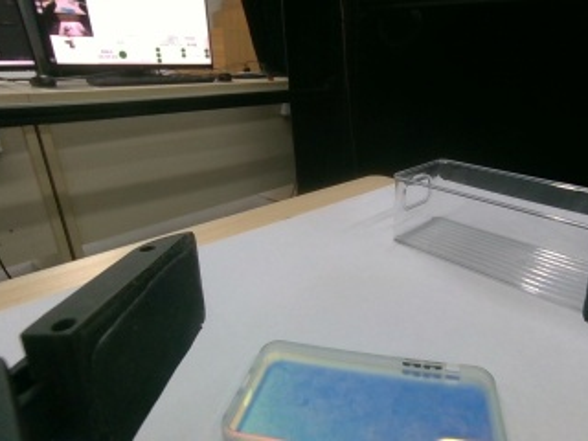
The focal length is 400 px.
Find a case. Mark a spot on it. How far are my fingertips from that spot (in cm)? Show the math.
Where the fingertips would meet: pixel (389, 243), depth: about 11.2 cm
Case: pixel (322, 394), depth: about 23.2 cm
Forward = object depth - fingertip depth = 23.2 - 11.2 = 12.0 cm
Right of the fingertips: about -2.8 cm
Down from the fingertips: about 9.5 cm
Distance = sqrt(forward^2 + right^2 + down^2) = sqrt(12.0^2 + (-2.8)^2 + 9.5^2) = 15.6 cm
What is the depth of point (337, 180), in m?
1.589
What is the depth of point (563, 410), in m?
0.226
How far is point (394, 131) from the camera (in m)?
1.331
